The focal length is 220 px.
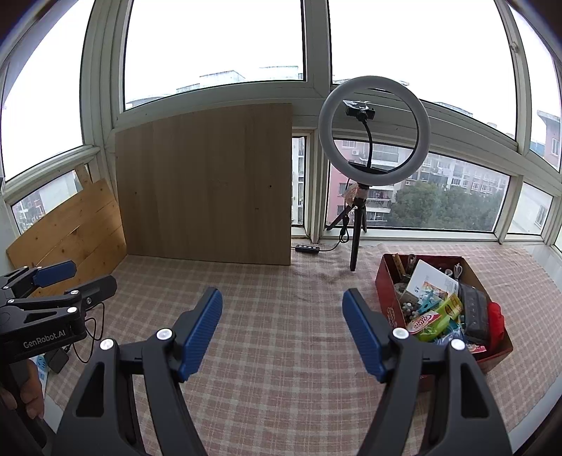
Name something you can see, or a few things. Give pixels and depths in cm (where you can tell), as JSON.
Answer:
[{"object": "pine panel", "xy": [70, 225]}, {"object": "white booklet", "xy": [430, 277], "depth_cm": 36.8}, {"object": "black case", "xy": [474, 312]}, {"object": "red cardboard box", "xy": [388, 309], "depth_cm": 37.0}, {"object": "tripod", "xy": [355, 227], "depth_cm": 52.5}, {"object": "tall wooden board", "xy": [207, 189], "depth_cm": 51.5}]

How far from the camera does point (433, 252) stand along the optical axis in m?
0.589

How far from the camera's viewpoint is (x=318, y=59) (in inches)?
15.49

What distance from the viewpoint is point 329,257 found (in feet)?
1.944

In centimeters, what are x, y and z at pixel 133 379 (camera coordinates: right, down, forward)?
(-27.7, 27.3, 26.1)

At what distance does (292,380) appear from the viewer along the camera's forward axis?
300 millimetres

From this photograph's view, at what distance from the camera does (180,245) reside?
1.877 feet

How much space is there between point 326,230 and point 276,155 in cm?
30.4

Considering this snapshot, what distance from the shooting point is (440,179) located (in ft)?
1.879

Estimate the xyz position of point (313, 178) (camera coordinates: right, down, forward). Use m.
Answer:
(0.084, -0.150, 0.569)

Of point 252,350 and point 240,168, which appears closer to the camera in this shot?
point 252,350

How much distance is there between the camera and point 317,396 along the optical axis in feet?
0.890

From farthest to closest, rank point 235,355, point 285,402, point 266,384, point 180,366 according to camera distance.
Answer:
point 235,355
point 266,384
point 285,402
point 180,366

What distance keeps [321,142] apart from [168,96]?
0.456 meters

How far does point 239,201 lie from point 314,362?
0.395m

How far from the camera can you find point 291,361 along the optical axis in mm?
334

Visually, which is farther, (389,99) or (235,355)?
(389,99)

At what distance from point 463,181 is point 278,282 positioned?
73.3 centimetres
